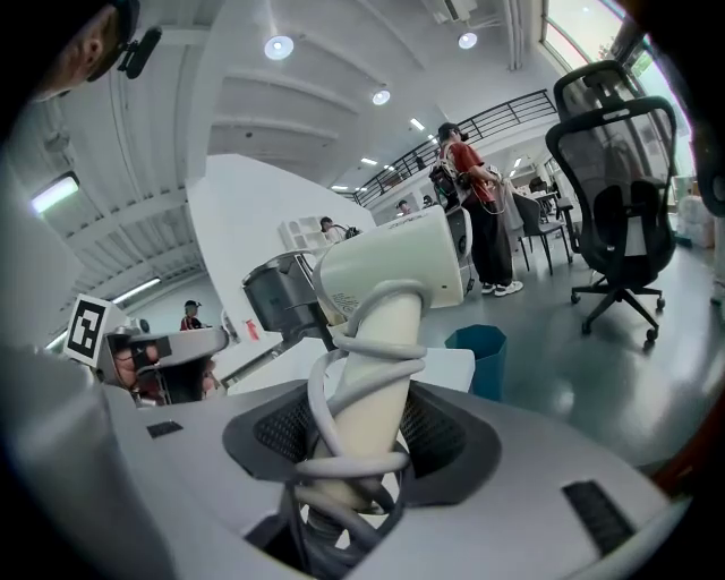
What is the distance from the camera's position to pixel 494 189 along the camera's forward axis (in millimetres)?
1045

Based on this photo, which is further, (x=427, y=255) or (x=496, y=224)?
(x=496, y=224)

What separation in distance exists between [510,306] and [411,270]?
1460 millimetres

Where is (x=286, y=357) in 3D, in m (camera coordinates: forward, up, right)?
(0.657, -0.270, -0.320)

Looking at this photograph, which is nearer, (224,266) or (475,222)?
(475,222)

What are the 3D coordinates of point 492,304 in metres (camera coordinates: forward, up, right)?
(1.214, -0.092, 1.074)

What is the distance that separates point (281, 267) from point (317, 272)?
142.3cm

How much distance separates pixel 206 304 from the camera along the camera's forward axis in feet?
11.027

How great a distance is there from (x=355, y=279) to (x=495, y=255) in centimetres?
154.7

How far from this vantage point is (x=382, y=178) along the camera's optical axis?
20.426ft

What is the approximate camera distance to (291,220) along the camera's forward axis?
2741mm

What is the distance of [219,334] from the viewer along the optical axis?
0.153 metres

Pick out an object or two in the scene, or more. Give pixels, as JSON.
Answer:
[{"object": "grey cord", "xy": [352, 465]}, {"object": "cream handle", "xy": [390, 317]}]

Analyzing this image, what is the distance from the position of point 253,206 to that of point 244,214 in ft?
0.755

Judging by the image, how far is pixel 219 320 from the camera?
11.498ft

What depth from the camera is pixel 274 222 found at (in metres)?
2.536

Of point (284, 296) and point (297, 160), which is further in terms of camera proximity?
point (297, 160)

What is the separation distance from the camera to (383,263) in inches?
3.82
